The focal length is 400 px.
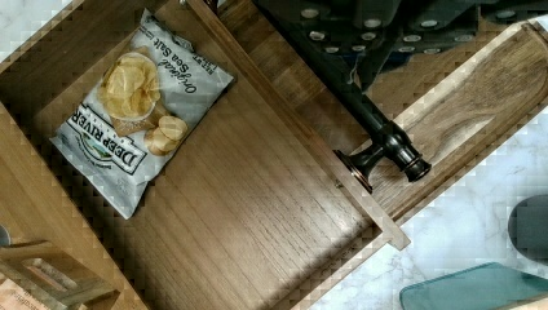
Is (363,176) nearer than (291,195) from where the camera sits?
Yes

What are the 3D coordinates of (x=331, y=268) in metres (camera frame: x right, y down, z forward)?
(0.046, 0.105, 0.357)

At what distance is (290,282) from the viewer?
0.408 metres

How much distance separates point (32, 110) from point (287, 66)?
285 mm

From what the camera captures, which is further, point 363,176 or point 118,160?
point 118,160

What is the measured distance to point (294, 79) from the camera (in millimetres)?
444

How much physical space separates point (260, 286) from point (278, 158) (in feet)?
0.437

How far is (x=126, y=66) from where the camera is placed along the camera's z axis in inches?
15.78

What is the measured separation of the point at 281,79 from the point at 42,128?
0.273m

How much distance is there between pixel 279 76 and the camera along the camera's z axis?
0.445 meters

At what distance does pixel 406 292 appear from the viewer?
41.7cm

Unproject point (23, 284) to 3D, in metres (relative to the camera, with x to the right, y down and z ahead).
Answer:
(-0.165, 0.086, 0.256)

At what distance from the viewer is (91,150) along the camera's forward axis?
1.362 ft

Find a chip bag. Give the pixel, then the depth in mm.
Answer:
(138, 110), 401 mm

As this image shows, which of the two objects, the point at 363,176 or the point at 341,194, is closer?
the point at 363,176

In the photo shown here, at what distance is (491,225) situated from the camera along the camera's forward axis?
1.388ft

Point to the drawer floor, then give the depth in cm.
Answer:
(246, 213), 41.8 cm

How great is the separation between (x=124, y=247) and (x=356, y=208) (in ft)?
0.814

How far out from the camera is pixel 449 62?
0.429m
